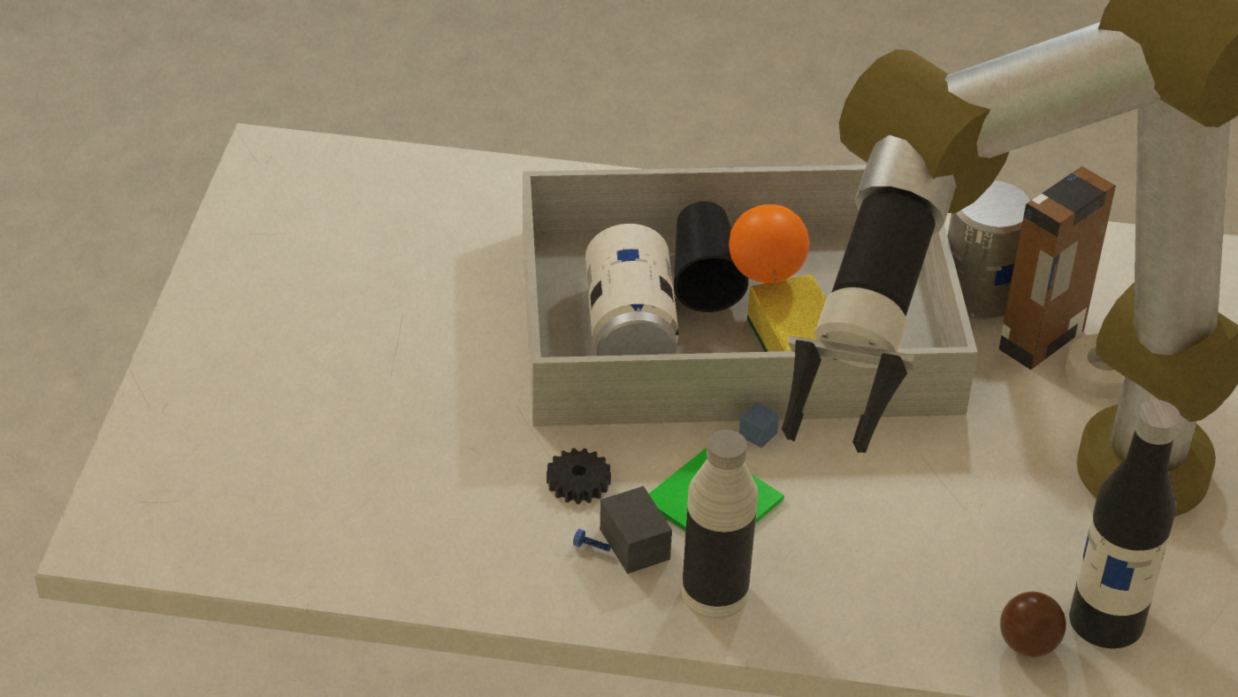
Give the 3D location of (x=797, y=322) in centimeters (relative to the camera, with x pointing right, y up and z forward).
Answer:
(15.8, 2.3, 205.3)

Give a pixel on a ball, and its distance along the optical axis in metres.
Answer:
(1033, 624), 1.800 metres

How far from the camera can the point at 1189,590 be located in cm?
189.1

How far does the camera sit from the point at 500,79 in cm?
364.5

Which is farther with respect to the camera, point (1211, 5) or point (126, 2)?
point (126, 2)

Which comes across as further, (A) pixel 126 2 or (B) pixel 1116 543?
(A) pixel 126 2

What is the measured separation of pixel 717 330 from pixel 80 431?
1242 mm

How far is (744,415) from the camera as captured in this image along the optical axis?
1.99m

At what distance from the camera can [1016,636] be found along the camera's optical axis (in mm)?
1807

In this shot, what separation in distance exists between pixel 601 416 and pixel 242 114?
170.3cm

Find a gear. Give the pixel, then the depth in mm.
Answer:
(578, 476), 1950 mm

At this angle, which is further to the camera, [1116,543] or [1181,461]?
[1181,461]

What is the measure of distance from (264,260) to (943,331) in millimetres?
629

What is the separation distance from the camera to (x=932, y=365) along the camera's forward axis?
78.40 inches

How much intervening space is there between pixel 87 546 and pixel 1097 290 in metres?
0.94

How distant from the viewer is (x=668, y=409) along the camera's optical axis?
200.6 cm

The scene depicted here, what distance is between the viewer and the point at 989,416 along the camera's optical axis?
6.675ft

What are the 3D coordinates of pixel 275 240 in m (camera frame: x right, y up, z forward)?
(-0.323, 0.102, 2.184)

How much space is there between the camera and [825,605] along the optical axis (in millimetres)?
1868
